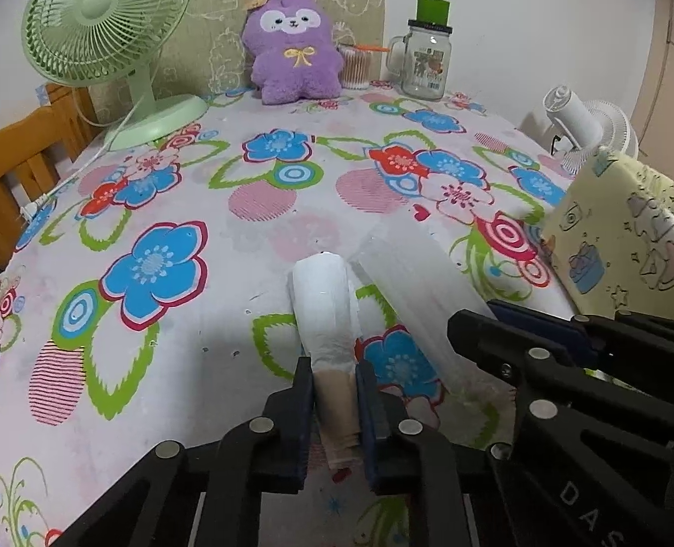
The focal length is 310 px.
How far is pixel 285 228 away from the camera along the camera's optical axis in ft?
0.673

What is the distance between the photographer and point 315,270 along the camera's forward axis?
14.2 centimetres

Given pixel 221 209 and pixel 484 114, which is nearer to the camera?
pixel 221 209

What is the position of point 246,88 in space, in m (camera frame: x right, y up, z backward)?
(-0.160, 0.336, -0.464)

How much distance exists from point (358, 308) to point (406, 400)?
0.051 meters

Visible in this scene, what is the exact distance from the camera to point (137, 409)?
11.9cm

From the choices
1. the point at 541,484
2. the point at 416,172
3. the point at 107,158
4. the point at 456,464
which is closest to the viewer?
the point at 541,484

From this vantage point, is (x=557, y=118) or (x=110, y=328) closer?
(x=110, y=328)

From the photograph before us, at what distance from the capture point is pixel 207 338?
0.149m

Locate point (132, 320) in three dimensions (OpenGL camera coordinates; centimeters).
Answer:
(-12.2, -2.7, -15.2)

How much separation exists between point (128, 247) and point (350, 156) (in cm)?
21.0

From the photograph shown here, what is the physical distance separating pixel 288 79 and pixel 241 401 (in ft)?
1.340

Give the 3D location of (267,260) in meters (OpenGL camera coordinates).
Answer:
(-0.043, 0.008, -0.186)

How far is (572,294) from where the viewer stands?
6.62 inches

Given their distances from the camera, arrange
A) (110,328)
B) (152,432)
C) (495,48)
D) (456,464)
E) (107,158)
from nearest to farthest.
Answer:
(456,464)
(152,432)
(110,328)
(107,158)
(495,48)

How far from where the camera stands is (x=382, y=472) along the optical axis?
2.49 inches

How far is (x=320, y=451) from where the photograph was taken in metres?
0.115

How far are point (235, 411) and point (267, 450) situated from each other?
2.54 inches

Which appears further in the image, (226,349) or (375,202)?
(375,202)

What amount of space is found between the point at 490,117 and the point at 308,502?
21.69 inches

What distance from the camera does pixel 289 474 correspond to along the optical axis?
0.202 ft

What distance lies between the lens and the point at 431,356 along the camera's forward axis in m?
0.142

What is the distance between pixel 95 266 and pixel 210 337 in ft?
0.418
